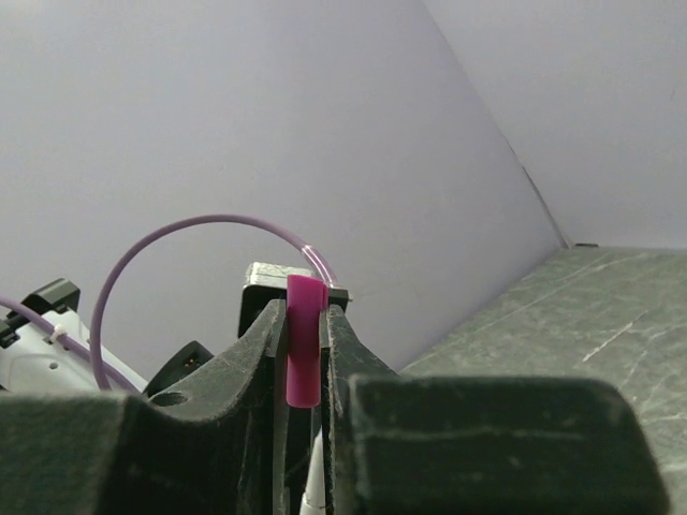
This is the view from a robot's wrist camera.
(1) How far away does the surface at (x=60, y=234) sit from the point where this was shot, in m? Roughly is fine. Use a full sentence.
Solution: The surface at (x=60, y=234) appears at a camera distance of 0.71 m.
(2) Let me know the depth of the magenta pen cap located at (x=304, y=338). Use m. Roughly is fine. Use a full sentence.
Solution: From where the picture was taken, the magenta pen cap located at (x=304, y=338) is about 0.14 m away.
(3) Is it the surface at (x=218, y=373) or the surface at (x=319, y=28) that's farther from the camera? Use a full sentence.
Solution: Between the surface at (x=218, y=373) and the surface at (x=319, y=28), the one lying at greater depth is the surface at (x=319, y=28).
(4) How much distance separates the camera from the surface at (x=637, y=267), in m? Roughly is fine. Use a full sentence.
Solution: The surface at (x=637, y=267) lies at roughly 0.68 m from the camera.
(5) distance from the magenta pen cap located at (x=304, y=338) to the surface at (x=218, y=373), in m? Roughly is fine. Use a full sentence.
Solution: The segment joining the magenta pen cap located at (x=304, y=338) and the surface at (x=218, y=373) has a length of 0.06 m.
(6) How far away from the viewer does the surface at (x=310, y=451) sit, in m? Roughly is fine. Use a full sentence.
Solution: Seen from the camera, the surface at (x=310, y=451) lies at a depth of 0.21 m.
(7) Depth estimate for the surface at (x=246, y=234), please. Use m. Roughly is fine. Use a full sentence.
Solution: The surface at (x=246, y=234) has a depth from the camera of 0.77 m.
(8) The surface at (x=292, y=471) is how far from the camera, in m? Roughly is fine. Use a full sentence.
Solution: The surface at (x=292, y=471) lies at roughly 0.20 m from the camera.
